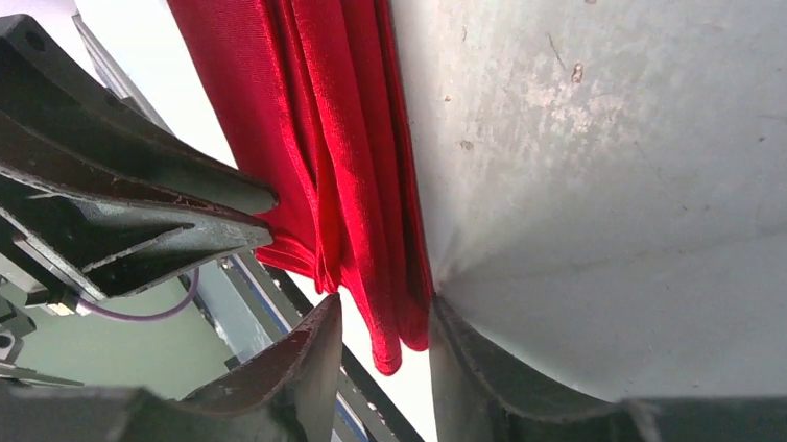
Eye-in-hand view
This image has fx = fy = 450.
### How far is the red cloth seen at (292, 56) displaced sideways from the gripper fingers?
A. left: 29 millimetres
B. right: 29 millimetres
A

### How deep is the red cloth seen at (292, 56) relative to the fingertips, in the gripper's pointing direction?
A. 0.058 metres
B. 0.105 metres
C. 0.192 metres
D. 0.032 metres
A

